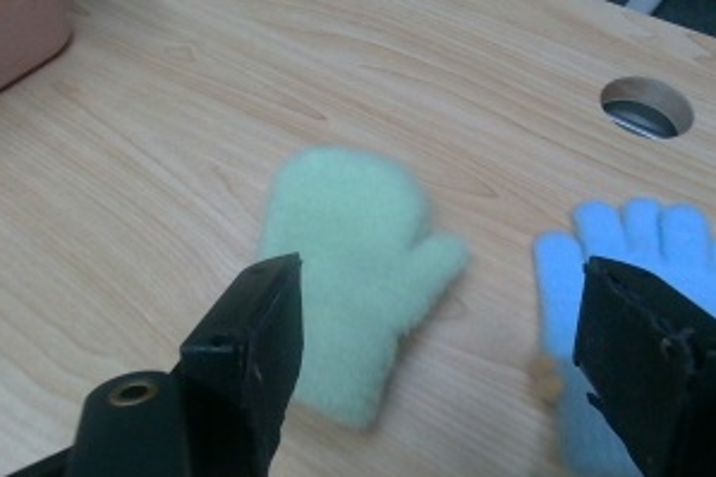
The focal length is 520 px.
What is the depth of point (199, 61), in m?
0.296
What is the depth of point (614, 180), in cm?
25.4
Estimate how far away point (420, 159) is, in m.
0.259
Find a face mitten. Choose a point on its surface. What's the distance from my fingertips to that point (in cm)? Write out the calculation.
Where the fingertips would meet: pixel (430, 300), depth ≈ 11.2 cm
Face mitten: pixel (350, 204), depth ≈ 21.1 cm
Forward = object depth - fingertip depth = 21.1 - 11.2 = 9.9 cm
Right of the fingertips ≈ -2.4 cm
Down from the fingertips ≈ -3.3 cm
Total distance = √(forward² + right² + down²) = √(9.9² + (-2.4)² + (-3.3)²) = 10.7 cm
